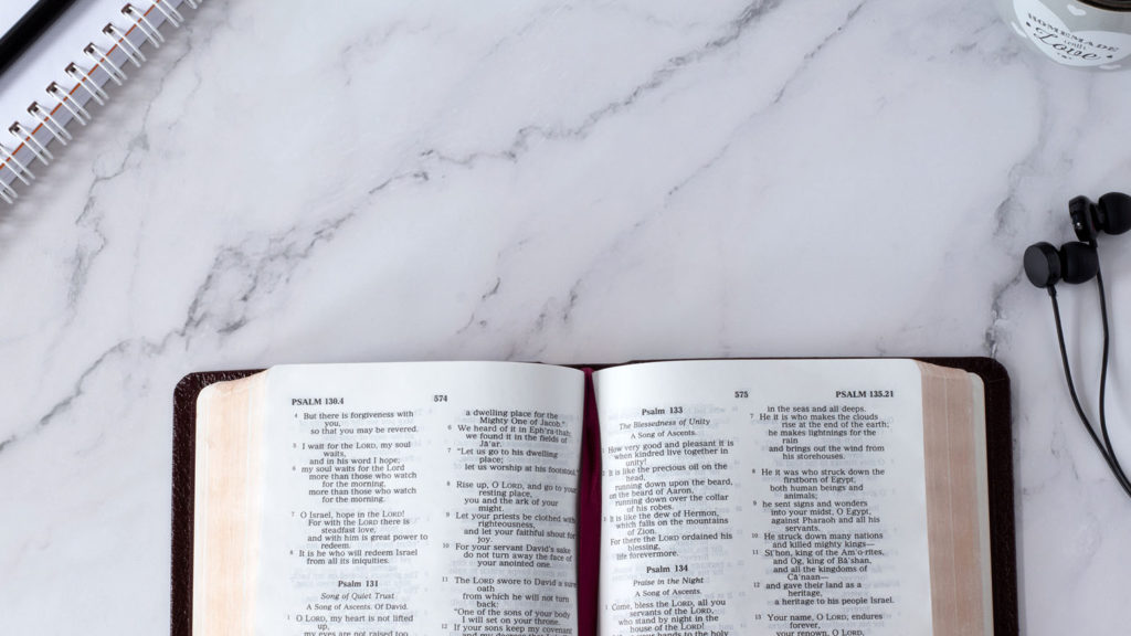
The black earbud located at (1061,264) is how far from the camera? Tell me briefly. Measured from the camera, the black earbud located at (1061,264) is 0.496 meters away.
